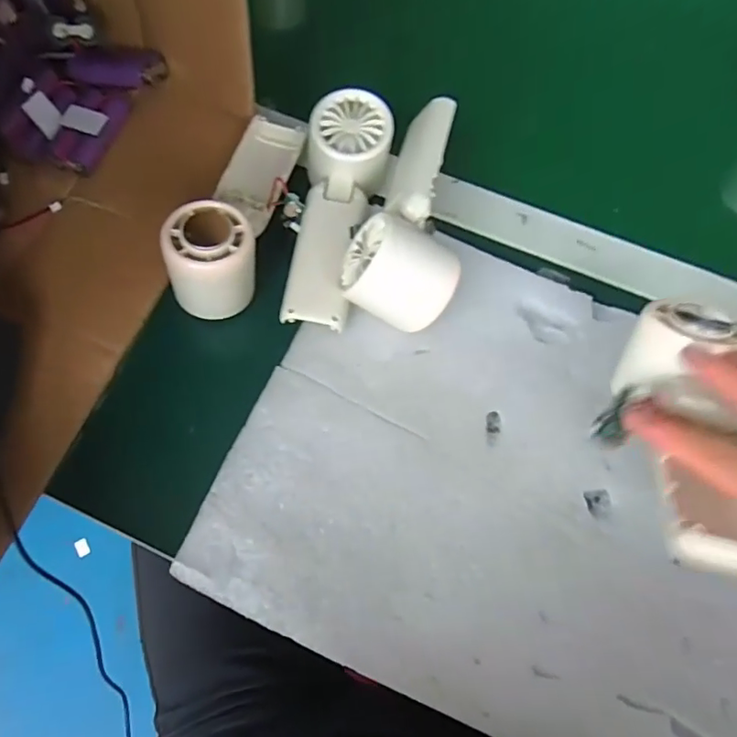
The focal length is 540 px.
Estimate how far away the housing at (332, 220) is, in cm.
35.9
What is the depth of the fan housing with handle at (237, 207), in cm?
36.6
